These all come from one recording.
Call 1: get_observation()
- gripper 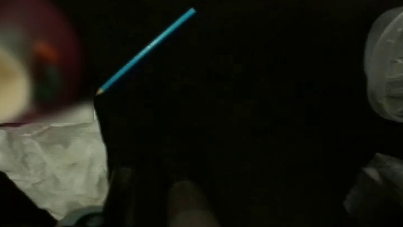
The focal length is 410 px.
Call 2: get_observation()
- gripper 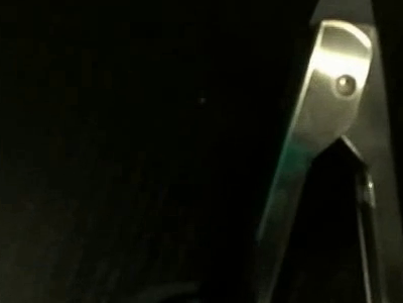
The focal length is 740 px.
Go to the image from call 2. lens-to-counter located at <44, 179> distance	7.3 inches
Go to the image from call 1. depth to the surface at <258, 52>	22.2 inches
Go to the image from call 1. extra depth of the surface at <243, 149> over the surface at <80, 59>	4.5 inches
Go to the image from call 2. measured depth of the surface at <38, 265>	7.3 inches
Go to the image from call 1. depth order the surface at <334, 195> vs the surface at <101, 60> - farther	the surface at <334, 195>
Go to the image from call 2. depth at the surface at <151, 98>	7.4 inches
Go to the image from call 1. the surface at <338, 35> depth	22.6 inches
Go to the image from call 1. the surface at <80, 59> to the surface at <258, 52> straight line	9.3 inches
